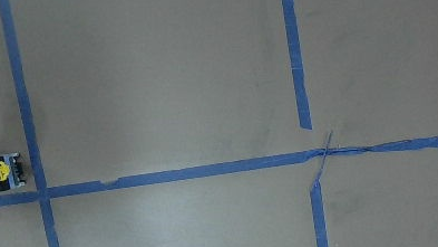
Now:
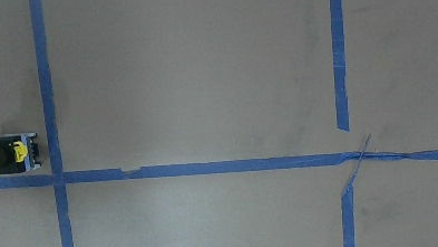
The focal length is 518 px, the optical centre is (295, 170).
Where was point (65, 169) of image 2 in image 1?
[48, 185]
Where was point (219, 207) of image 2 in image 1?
[194, 211]
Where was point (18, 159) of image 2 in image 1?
[1, 178]
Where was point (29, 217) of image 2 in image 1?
[18, 232]
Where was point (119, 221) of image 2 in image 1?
[102, 231]
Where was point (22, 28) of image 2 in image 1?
out of view
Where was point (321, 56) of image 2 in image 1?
[279, 60]
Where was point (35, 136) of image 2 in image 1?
[18, 156]
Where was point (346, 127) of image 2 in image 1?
[308, 126]
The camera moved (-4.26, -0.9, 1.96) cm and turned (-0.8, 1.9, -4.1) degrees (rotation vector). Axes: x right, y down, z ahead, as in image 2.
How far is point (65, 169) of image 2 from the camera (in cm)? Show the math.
Same point in image 1: (48, 185)
Lens distortion: small
Corrected for the turn = (48, 185) rotated by (0.8, -1.9, 4.1) degrees = (26, 159)
Parallax in x = 26 - 65 = -39 px
Pixels from centre = 26 - 295 = -269 px
Depth = (focal length * move right - pixels from centre * move ahead) / parallax = (518 * (-4.26) - (-269) * 1.96) / (-39) = (-2206.68 - (-527.24)) / (-39) = -1679.44 / (-39) = 43.1 cm
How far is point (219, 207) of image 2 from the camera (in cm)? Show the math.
Same point in image 1: (194, 211)
Lens distortion: small
Corrected for the turn = (194, 211) rotated by (0.8, -1.9, 4.1) degrees = (174, 196)
Parallax in x = 174 - 219 = -45 px
Pixels from centre = 174 - 295 = -121 px
Depth = (focal length * move right - pixels from centre * move ahead) / parallax = (518 * (-4.26) - (-121) * 1.96) / (-45) = (-2206.68 - (-237.16)) / (-45) = -1969.52 / (-45) = 43.8 cm
